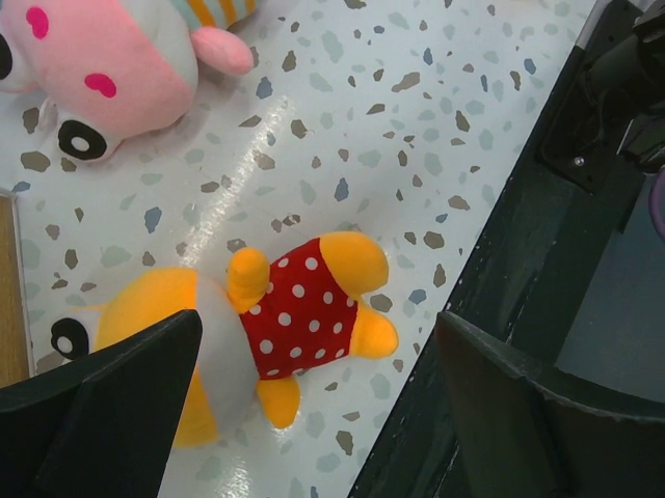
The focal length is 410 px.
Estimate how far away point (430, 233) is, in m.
0.34
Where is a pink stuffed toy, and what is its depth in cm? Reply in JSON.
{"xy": [114, 64], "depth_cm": 23.1}
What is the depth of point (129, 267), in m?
0.29
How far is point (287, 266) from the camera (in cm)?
25.7
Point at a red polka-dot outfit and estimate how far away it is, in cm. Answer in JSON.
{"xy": [298, 327], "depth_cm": 24.6}
